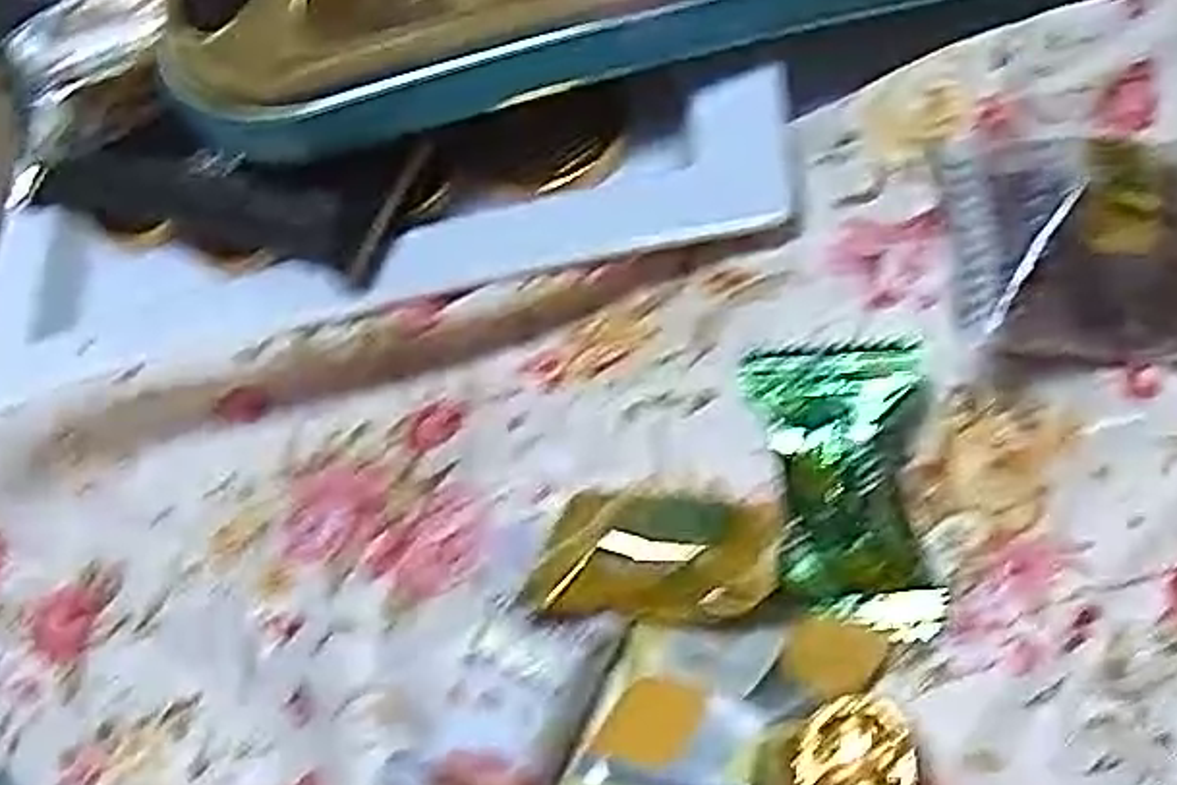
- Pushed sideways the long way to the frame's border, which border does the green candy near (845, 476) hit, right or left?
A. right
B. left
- B. left
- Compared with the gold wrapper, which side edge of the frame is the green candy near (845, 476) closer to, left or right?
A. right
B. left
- A. right
